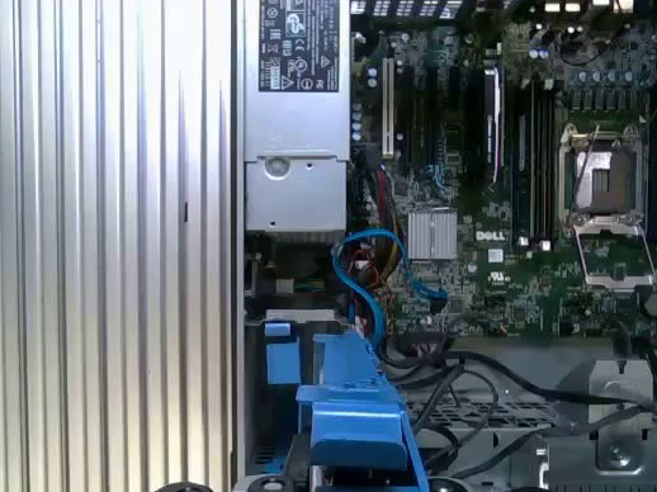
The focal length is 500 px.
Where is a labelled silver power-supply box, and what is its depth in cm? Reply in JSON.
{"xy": [298, 29], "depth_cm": 30.9}
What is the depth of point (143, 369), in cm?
47.5
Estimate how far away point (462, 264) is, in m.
0.456
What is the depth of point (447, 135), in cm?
45.0
